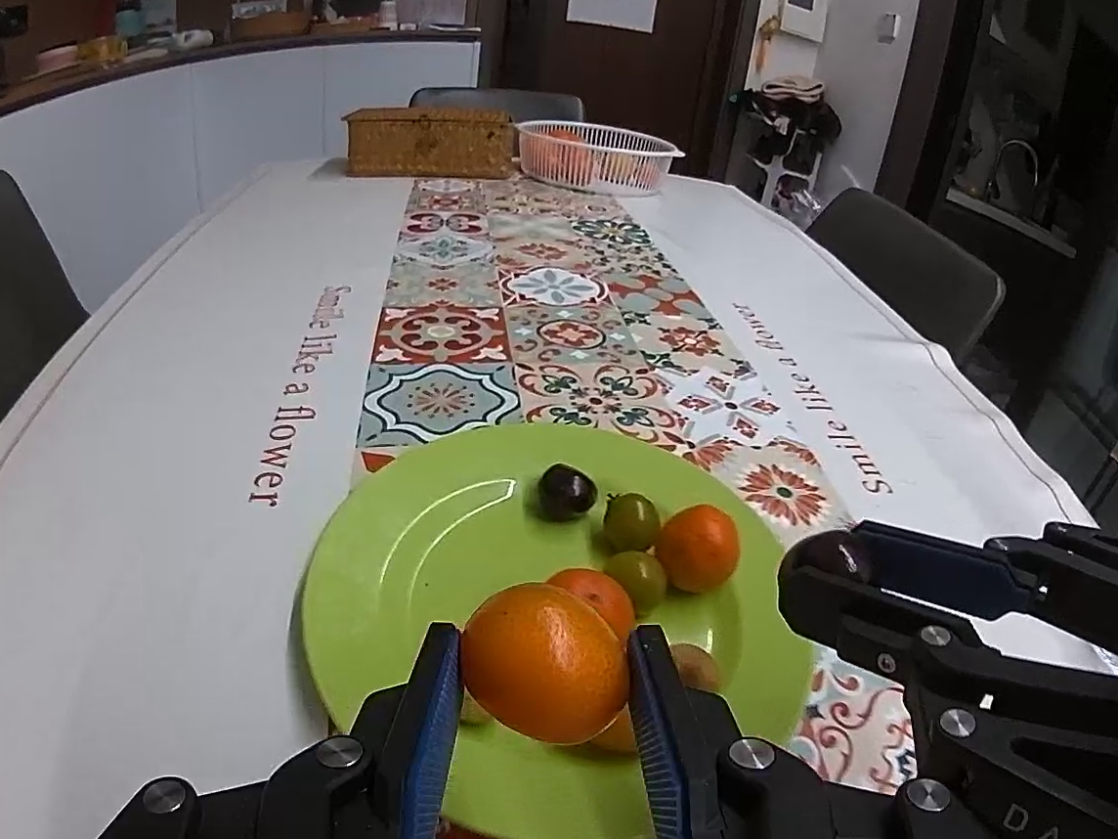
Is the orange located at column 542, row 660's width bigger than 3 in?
No
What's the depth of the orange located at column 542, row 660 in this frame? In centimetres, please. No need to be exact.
About 10 cm
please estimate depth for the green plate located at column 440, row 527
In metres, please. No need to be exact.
About 0.28 m
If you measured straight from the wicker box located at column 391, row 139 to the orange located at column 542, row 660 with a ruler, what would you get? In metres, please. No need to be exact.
About 0.89 m
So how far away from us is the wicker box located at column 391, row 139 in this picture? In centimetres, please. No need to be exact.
About 77 cm
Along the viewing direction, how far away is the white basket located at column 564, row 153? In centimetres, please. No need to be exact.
About 80 cm
